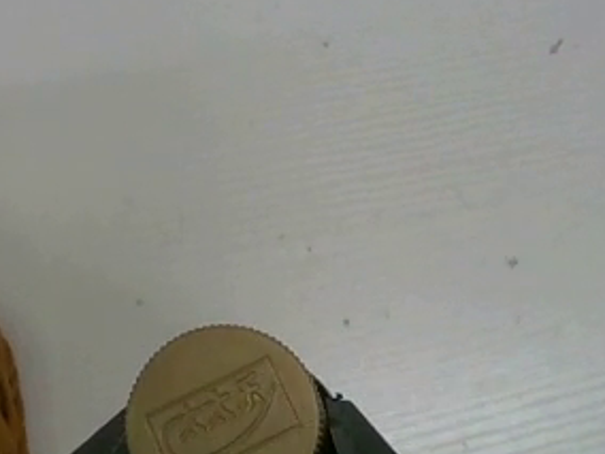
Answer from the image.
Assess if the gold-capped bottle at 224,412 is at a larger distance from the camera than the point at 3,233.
No

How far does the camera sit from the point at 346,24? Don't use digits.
Thirty-three centimetres

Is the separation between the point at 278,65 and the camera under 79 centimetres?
Yes

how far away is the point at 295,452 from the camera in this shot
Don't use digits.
Eleven centimetres

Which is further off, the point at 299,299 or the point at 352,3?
The point at 352,3

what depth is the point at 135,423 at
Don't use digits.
Eleven centimetres

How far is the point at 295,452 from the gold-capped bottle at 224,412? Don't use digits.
One centimetre

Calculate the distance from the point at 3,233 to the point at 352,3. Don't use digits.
Sixteen centimetres

